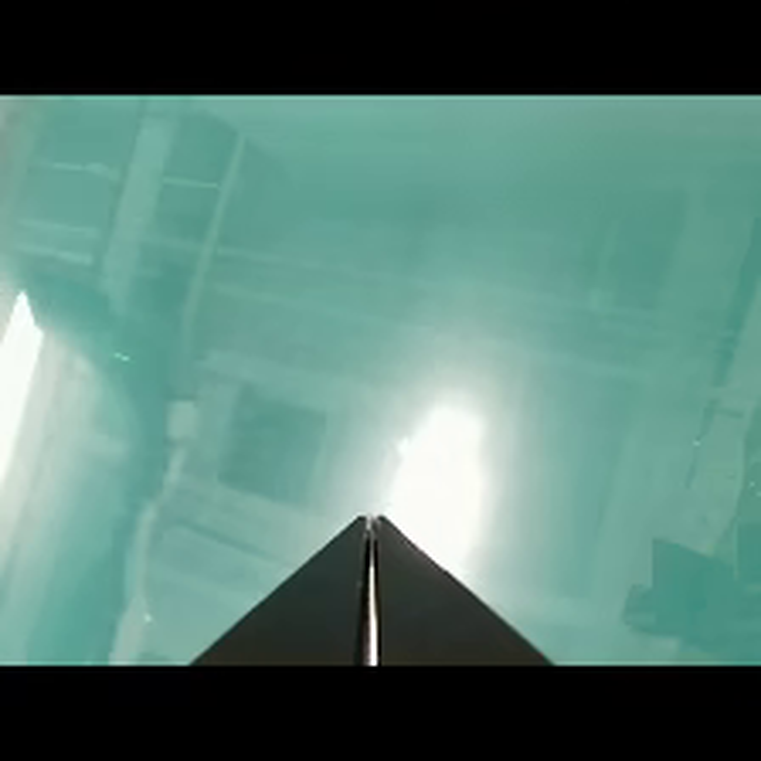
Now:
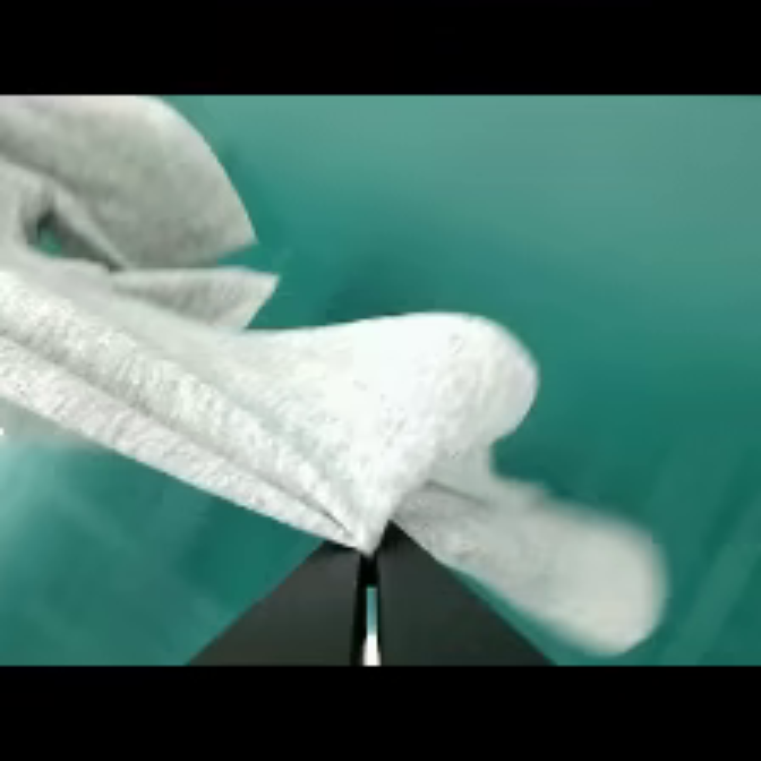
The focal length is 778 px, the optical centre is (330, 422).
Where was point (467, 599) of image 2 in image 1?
on the gripper
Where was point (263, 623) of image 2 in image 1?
on the gripper
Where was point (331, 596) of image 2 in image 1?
on the gripper
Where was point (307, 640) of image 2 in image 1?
on the gripper
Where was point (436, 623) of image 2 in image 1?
on the gripper
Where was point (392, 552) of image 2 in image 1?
on the gripper
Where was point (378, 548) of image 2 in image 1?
on the gripper
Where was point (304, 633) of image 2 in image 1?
on the gripper
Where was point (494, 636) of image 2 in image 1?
on the gripper
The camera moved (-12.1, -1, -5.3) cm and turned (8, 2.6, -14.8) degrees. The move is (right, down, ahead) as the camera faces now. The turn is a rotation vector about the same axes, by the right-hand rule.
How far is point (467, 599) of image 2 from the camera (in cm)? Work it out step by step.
Same point in image 1: it moves with the camera, so can't triangulate
Estimated depth ≈ 12.3 cm
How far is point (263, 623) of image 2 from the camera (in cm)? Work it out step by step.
Same point in image 1: it moves with the camera, so can't triangulate
Estimated depth ≈ 11.5 cm
